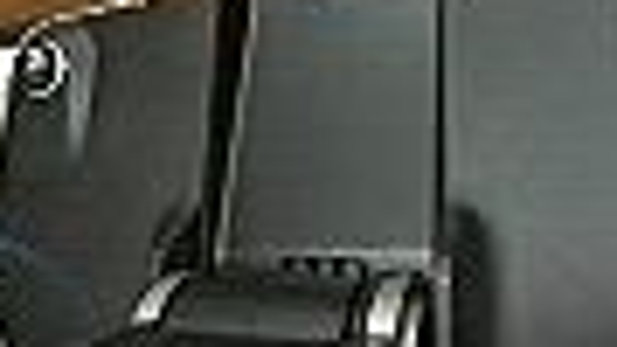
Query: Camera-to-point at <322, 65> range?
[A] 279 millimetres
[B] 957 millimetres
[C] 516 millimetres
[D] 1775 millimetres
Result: C
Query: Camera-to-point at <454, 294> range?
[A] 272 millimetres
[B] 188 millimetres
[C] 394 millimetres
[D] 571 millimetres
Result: C
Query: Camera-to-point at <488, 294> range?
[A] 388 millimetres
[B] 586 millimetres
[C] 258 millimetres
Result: A
